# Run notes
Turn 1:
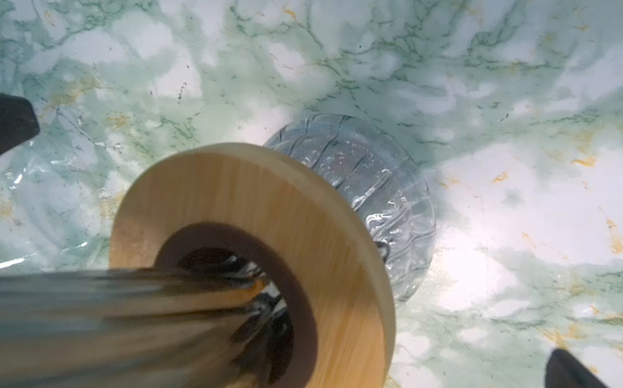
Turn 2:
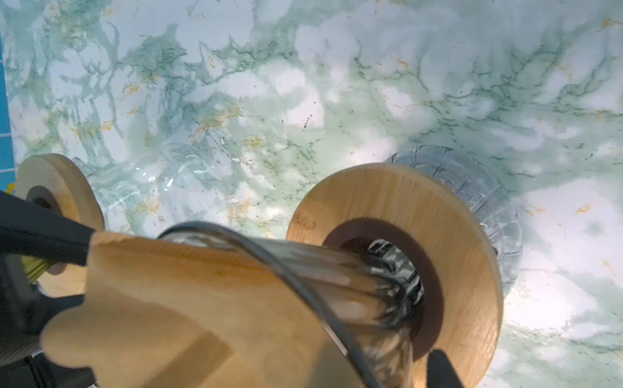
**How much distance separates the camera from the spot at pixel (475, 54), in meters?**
Around 0.201 m.

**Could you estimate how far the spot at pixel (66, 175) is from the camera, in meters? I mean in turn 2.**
Around 0.269 m.

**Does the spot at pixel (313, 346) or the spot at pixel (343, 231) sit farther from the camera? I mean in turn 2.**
The spot at pixel (343, 231).

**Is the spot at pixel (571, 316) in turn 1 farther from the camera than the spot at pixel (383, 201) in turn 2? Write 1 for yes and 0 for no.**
1

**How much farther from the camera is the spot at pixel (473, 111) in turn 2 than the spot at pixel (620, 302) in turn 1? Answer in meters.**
0.052 m.

